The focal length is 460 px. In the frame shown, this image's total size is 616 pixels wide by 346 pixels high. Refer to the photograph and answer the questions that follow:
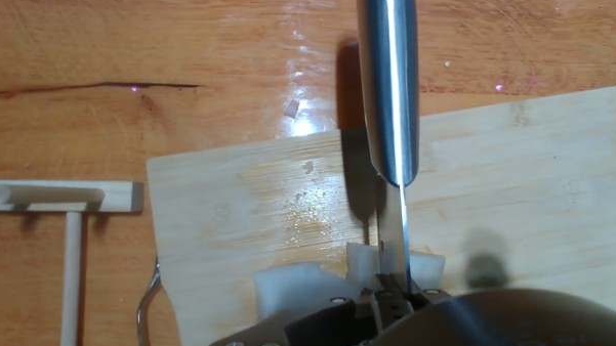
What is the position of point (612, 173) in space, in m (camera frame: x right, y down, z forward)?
(0.196, 0.000, 0.296)

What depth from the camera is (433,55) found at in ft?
1.04

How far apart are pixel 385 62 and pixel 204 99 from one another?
0.17m

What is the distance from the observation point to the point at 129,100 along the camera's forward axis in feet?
1.03

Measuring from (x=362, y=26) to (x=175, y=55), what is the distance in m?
0.18

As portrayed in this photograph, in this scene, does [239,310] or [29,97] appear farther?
[29,97]

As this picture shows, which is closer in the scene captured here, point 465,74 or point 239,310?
point 239,310

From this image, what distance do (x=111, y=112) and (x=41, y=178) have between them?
0.06 meters

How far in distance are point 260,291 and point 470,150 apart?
0.528 feet

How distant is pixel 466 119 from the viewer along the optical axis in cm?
29.9

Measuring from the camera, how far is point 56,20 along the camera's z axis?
320mm

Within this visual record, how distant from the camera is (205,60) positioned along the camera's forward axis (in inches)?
12.49

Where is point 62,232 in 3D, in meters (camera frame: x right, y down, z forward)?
(-0.162, 0.039, 0.308)

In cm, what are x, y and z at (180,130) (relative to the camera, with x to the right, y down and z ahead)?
(-8.5, -2.9, 31.3)

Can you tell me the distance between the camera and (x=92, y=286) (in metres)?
0.30

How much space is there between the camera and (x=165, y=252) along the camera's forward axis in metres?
0.29

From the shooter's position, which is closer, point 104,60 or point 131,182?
point 131,182

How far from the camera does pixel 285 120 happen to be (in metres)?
0.31

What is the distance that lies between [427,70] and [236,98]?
132 millimetres

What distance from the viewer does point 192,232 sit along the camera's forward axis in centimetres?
29.3

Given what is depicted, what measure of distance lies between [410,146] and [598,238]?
0.20m
